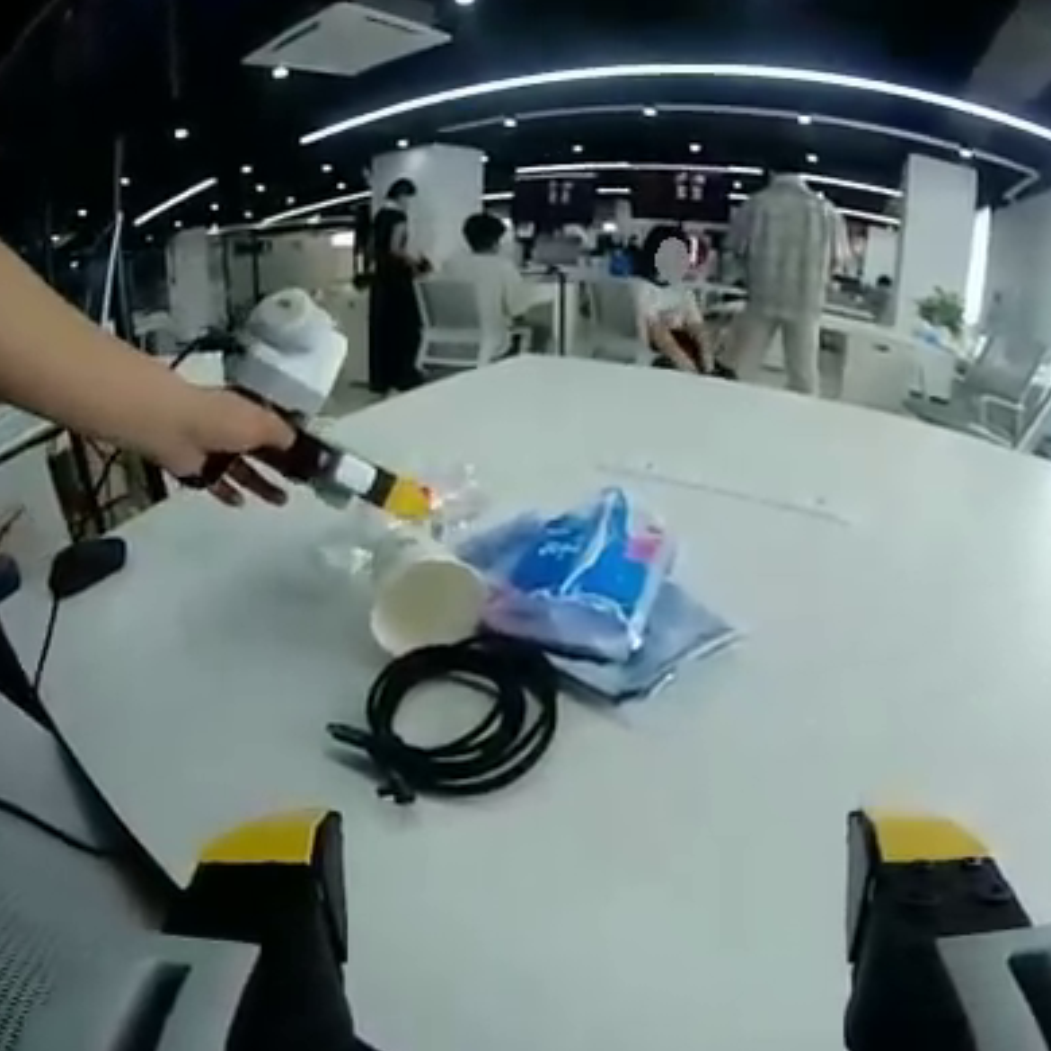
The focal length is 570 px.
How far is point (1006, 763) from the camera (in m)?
0.270
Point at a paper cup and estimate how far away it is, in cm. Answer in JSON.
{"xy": [427, 599], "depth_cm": 34.8}
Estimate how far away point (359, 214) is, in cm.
476.4
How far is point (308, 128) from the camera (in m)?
3.729
